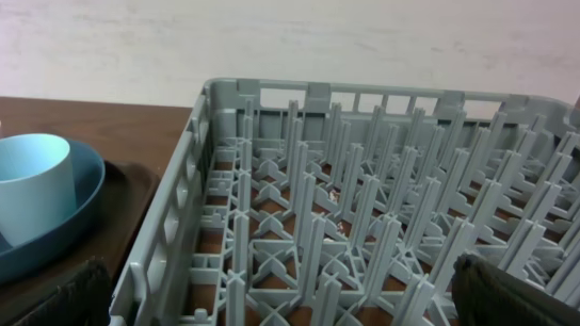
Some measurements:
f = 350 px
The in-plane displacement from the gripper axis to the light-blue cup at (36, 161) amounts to 8.4 inches left and 2.2 inches down.
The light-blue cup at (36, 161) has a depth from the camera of 12.1 inches.
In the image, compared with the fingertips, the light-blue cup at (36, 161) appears higher.
